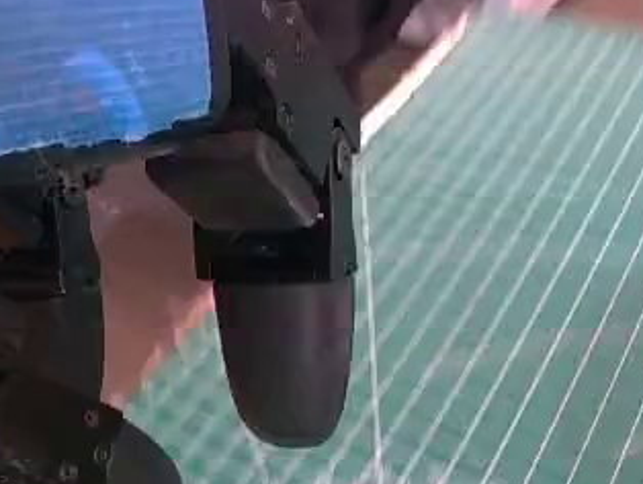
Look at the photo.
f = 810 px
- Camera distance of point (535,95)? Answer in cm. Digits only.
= 36.6
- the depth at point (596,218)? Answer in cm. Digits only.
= 30.5
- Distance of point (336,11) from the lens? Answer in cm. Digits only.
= 100.7
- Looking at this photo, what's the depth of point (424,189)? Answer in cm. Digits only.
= 32.2
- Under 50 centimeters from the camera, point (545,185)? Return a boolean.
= True
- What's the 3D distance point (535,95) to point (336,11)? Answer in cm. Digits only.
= 68.1
